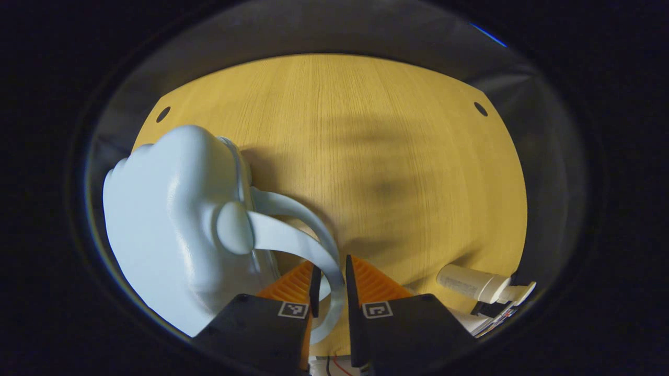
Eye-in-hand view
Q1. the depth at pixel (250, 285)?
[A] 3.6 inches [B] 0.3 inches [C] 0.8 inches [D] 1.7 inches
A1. A

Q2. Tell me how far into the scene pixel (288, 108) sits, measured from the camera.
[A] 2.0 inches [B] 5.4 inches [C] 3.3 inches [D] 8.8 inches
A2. D

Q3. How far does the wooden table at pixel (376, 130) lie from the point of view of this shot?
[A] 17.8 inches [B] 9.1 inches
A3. B

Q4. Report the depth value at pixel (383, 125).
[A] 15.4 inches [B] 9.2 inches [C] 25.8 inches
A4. B

